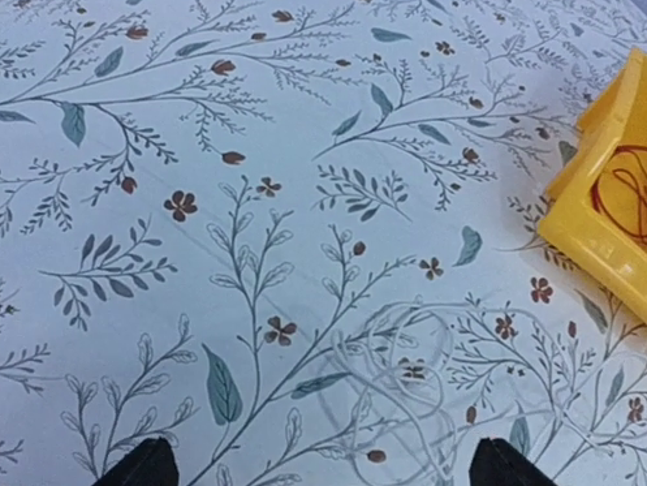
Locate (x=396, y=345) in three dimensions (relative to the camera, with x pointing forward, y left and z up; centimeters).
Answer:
(19.9, -3.3, -4.7)

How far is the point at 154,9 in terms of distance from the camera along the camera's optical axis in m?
0.281

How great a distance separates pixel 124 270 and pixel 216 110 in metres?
0.109

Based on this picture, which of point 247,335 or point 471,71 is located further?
point 471,71

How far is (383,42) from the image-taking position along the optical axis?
11.92 inches

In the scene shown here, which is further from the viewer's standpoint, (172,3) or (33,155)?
(172,3)

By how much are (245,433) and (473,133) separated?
22.4 cm

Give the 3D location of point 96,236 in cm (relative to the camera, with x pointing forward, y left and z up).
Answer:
(19.6, 11.0, 0.3)

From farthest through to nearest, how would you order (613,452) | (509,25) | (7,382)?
(509,25) > (613,452) > (7,382)

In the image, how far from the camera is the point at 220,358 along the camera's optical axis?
0.182 meters

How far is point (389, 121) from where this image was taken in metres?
0.264

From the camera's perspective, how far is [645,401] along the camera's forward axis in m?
0.206

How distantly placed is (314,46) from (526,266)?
199mm

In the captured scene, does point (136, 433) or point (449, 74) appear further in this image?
point (449, 74)

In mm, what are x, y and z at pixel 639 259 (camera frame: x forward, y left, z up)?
(197, -170, -9)

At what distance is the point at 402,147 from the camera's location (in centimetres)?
25.5

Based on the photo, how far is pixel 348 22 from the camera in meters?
0.307

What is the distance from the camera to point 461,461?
0.177m

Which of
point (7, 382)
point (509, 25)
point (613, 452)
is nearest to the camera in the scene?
point (7, 382)

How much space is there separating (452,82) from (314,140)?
12.3cm

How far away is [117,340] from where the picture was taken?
0.578 ft

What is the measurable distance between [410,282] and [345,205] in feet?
0.170

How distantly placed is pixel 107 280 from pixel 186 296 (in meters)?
0.039
